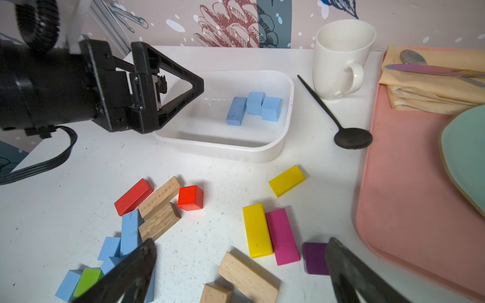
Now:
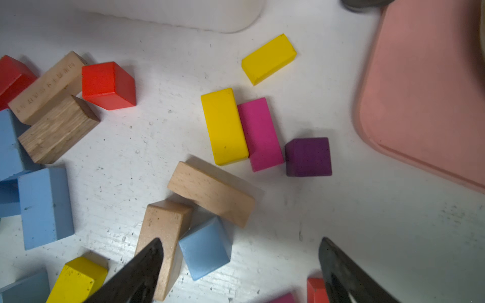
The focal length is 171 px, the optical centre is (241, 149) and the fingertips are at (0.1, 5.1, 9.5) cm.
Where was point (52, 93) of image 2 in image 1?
[160, 200]
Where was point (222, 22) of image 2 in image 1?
[257, 158]
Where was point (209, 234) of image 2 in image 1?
out of view
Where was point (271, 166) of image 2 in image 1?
[290, 262]
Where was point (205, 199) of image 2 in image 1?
[242, 284]
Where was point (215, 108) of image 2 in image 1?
[250, 217]
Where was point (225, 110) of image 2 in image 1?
[257, 218]
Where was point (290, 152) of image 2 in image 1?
[303, 252]
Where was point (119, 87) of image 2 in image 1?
[196, 199]
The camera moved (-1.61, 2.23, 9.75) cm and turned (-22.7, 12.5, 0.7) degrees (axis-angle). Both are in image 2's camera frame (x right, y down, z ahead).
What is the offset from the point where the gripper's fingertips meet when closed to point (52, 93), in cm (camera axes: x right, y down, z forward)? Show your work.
Same point in image 1: (160, 200)
Lens distortion: small
Without the rotation = (160, 200) rotated by (22.7, -12.5, -0.7) degrees = (113, 134)
Parallax in x = 113 - 52 = 61 px
Pixels from centre = 113 - 241 = -128 px
Depth = (focal length · move right - pixels from centre · move ahead) / parallax = (171 · (-1.61) - (-128) · 9.75) / 61 = (-275.31 - (-1248)) / 61 = 972.69 / 61 = 15.9 cm
Right of the camera ≈ -17.7 cm
Down from the camera ≈ -4.9 cm
From the fingertips = (right, down, depth) - fingertips = (-17.7, -4.9, 15.9) - (0.1, 5.1, 9.5) = (-17.8, -10.0, 6.4) cm
Between the fingers? no
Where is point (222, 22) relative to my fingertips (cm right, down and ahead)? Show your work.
Same point in image 1: (257, 158)
Lens distortion: small, but non-square pixels can throw off triangulation
Depth ≈ 16.6 cm
Right of the camera ≈ -1.8 cm
Down from the camera ≈ -11.6 cm
From the fingertips = (right, down, depth) - fingertips = (-1.8, -11.6, 16.6) - (0.1, 5.1, 9.5) = (-1.9, -16.7, 7.1) cm
Between the fingers? no
